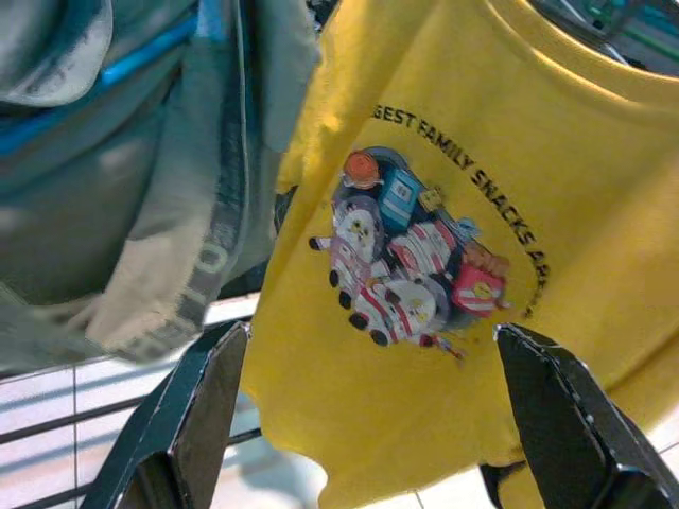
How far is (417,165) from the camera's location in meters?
0.360

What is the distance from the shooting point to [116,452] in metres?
0.068

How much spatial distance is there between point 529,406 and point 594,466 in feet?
0.074

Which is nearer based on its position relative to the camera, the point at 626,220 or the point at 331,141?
the point at 626,220

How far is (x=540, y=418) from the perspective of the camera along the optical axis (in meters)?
0.090

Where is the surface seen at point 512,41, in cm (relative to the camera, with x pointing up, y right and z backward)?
(14.3, 11.3, -28.6)

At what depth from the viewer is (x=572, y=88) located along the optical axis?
26.6 cm

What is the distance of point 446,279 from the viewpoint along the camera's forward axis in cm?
36.9

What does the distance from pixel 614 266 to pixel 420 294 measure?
16.1 cm

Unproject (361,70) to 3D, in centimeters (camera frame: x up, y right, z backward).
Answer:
(16.5, 1.6, -38.3)

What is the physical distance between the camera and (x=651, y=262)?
252 millimetres

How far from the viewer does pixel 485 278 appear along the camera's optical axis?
34.7 centimetres

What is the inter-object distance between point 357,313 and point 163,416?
15.23 inches

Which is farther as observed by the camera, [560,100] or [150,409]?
[560,100]

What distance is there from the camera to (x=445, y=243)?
35.9 cm

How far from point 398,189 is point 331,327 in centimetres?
19.1

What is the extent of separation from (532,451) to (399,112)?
0.315 metres

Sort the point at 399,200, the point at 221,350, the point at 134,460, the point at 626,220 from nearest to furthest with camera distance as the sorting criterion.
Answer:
the point at 134,460, the point at 221,350, the point at 626,220, the point at 399,200

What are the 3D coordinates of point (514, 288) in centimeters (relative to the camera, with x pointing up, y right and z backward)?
(-2.7, 13.2, -33.2)

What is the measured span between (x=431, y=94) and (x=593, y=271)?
0.177 metres

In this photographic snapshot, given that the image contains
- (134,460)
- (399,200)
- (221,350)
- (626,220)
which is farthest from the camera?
(399,200)

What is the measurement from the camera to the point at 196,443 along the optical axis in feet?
0.255

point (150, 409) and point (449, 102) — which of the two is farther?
point (449, 102)
